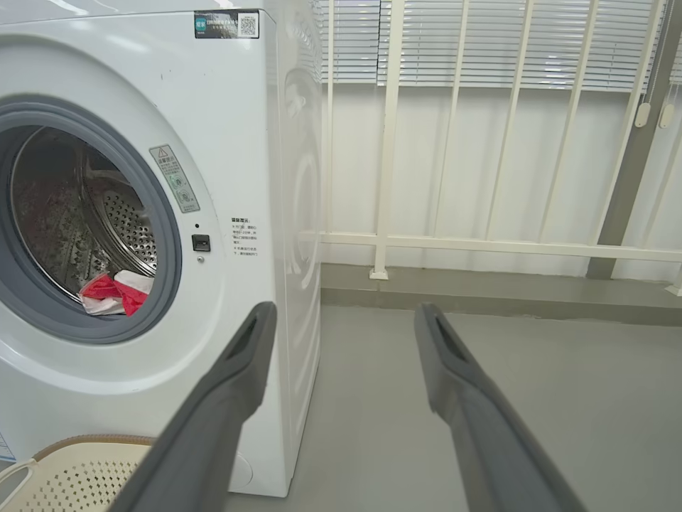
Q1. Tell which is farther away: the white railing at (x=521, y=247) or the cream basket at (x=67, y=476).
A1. The white railing

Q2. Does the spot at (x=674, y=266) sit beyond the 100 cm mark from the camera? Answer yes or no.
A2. Yes

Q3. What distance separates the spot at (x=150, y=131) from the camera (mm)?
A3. 408 mm

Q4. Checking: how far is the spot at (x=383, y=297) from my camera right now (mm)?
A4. 1315 mm

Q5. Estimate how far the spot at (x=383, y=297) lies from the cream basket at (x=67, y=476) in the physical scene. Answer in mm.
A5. 1023 mm

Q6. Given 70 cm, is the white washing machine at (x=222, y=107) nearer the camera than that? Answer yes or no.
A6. Yes

